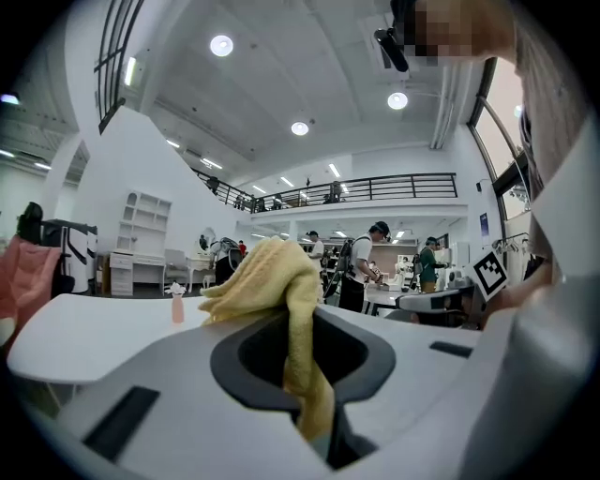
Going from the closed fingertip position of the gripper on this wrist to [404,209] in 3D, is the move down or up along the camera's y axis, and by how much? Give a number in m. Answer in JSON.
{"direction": "up", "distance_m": 0.885}

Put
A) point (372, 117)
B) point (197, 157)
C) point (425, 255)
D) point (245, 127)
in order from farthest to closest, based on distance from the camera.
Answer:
point (197, 157)
point (245, 127)
point (372, 117)
point (425, 255)

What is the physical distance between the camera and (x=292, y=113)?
14.402 ft

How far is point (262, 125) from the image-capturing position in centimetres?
497.4

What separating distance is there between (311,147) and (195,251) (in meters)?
5.944

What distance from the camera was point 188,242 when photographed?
312.2 cm

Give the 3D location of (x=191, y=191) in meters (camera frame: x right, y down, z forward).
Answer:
(-2.835, -1.216, 3.116)

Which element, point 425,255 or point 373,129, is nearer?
point 425,255

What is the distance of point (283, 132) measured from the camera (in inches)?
210.68

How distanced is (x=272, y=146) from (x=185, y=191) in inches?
198.17

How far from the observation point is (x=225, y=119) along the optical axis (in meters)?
4.532

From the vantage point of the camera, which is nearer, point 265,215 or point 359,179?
point 359,179

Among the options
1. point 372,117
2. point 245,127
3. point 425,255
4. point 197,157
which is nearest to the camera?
point 425,255

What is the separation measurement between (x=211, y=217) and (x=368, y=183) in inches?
205.00

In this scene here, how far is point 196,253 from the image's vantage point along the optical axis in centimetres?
332.6

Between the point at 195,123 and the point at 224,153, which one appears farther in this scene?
the point at 224,153

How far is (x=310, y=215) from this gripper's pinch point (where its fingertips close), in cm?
522.3

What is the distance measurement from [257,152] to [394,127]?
6369 mm

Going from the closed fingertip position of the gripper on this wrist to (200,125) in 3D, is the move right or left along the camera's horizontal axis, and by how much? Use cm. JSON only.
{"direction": "left", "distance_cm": 440.6}

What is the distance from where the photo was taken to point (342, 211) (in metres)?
4.612

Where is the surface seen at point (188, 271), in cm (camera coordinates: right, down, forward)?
(-271.0, 82.6, 292.1)

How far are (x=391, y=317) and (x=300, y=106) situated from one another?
20.617 ft

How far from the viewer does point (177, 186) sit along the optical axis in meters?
2.752

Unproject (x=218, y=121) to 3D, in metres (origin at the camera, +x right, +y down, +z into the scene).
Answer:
(-3.449, -4.998, 4.568)

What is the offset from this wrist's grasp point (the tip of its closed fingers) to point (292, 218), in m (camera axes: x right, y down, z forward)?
(-0.270, -0.814, 5.532)

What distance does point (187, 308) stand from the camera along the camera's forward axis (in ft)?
1.974

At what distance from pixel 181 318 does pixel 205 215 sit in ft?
12.579
